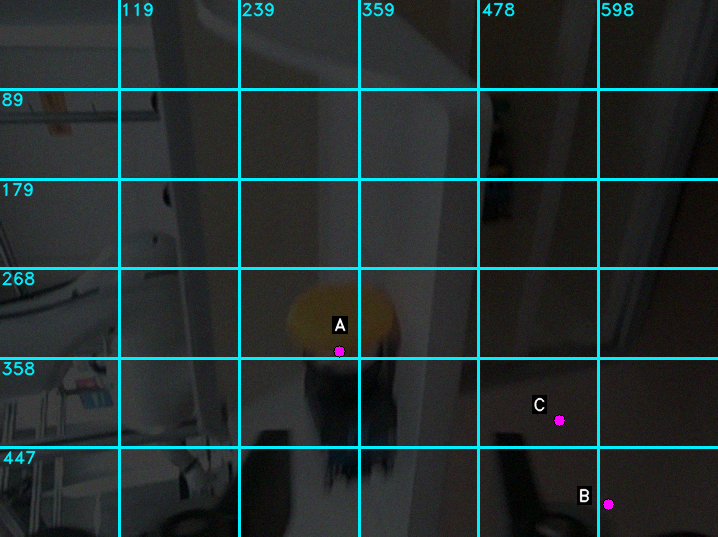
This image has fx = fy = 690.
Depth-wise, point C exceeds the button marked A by 32.6 centimetres.
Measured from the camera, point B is 51.4 centimetres away.
